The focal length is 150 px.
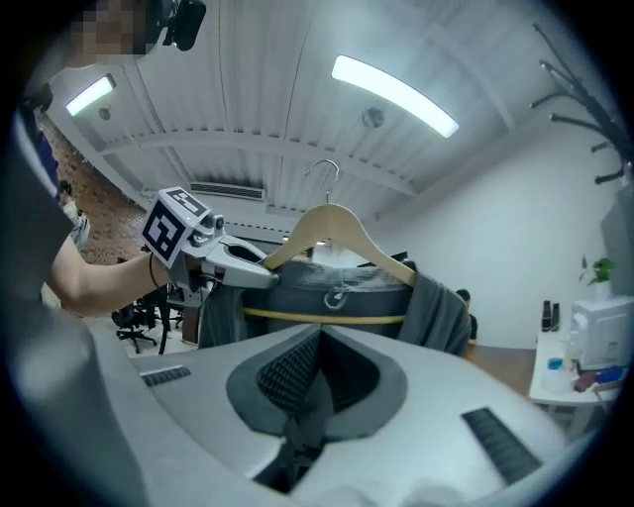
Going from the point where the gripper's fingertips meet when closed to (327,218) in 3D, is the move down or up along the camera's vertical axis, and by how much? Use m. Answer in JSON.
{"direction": "up", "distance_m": 0.097}

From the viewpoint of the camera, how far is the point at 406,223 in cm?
226.2

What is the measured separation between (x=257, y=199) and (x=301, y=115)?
58.71 inches

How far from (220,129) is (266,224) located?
2976 millimetres

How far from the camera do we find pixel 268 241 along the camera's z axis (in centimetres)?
466.6

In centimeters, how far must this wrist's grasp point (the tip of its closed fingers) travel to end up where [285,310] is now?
11.2

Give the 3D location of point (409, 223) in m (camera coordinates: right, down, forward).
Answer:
(1.467, -0.466, 2.198)

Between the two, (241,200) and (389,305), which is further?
(241,200)

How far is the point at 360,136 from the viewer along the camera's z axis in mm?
1460

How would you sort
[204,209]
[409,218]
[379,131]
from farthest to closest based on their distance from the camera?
[409,218] → [379,131] → [204,209]

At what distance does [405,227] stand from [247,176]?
2.814 metres

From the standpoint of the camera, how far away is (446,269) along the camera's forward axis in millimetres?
1497

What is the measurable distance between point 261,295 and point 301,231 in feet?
0.372

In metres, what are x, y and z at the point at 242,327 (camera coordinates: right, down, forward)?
(-0.111, 0.109, 0.187)

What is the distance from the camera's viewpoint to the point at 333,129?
4.623ft

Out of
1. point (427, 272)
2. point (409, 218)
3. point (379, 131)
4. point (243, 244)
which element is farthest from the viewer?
point (409, 218)

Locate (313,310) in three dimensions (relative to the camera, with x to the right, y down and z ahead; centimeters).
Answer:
(-0.9, 8.3, 20.2)

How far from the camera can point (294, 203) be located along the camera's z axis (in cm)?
304.5

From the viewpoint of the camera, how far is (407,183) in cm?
204.3

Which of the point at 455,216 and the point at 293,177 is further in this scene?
the point at 293,177

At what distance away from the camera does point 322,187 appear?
8.145 feet

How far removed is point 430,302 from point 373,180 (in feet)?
6.922

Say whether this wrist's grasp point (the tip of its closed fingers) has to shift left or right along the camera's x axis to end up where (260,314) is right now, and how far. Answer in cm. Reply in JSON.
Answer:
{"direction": "left", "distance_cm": 8.0}

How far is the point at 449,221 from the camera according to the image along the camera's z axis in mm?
1517

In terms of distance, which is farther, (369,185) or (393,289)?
(369,185)

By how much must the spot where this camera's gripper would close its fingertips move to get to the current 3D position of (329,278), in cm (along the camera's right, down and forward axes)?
(2.1, -1.4, 10.4)

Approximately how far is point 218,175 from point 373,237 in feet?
10.763
